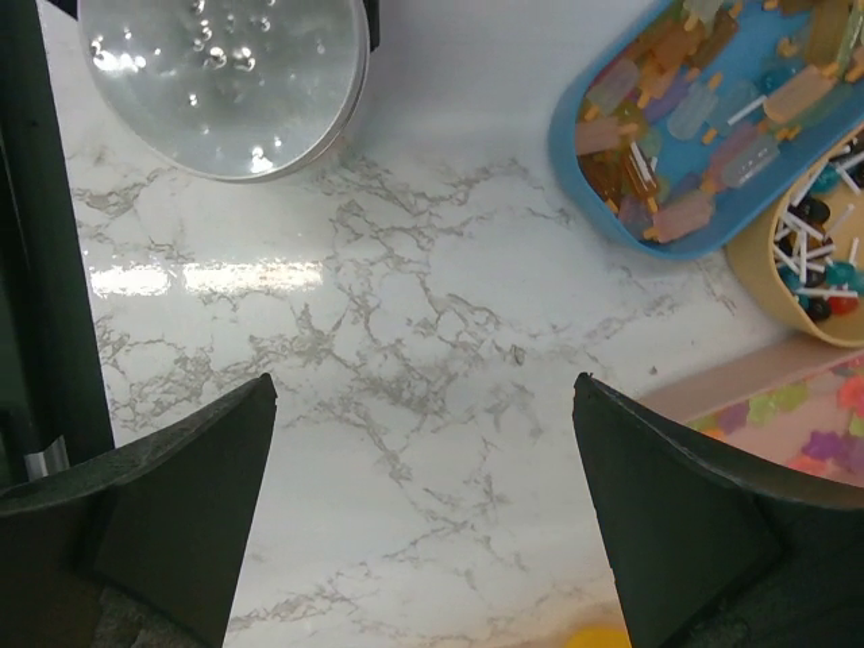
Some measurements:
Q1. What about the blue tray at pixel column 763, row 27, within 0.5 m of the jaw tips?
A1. yes

